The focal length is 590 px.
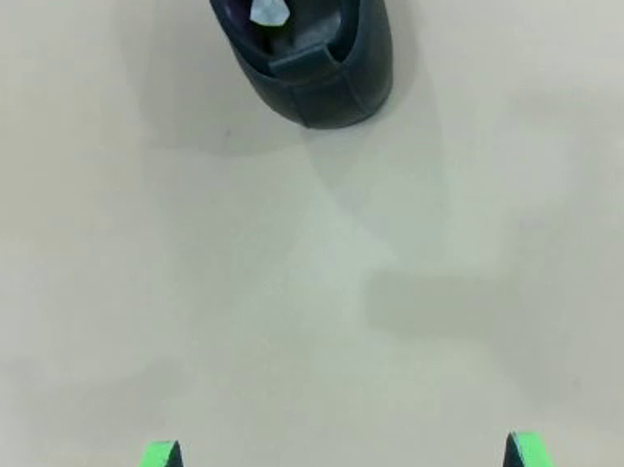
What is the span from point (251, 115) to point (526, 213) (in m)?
0.16

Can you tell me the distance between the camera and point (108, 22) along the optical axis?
1.149ft

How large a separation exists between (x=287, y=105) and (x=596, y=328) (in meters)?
0.21

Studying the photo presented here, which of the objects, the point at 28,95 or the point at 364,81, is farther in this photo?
the point at 28,95

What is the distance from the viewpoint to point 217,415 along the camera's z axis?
0.35 m

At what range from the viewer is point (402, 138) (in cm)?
31.8

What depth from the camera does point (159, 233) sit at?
0.35 meters

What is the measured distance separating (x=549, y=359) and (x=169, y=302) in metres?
0.23

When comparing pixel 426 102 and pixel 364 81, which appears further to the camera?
pixel 426 102

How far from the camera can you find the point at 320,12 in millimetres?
268

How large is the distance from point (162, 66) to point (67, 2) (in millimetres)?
92

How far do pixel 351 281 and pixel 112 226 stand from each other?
154 mm

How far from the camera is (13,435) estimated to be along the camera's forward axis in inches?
15.49

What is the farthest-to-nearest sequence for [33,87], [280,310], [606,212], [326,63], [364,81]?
1. [33,87]
2. [280,310]
3. [606,212]
4. [364,81]
5. [326,63]

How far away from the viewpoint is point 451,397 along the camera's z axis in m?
0.32

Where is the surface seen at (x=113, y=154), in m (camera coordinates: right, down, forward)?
(-0.124, -0.050, 0.356)

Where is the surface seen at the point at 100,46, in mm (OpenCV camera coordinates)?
(-135, -121, 353)

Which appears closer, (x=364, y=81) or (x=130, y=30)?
(x=364, y=81)

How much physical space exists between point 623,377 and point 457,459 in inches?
4.28

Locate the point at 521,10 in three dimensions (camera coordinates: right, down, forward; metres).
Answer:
(0.113, -0.125, 0.298)

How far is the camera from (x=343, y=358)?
0.33m

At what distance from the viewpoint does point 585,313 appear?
0.993ft

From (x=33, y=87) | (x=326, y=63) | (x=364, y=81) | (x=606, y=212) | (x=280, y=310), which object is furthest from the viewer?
(x=33, y=87)
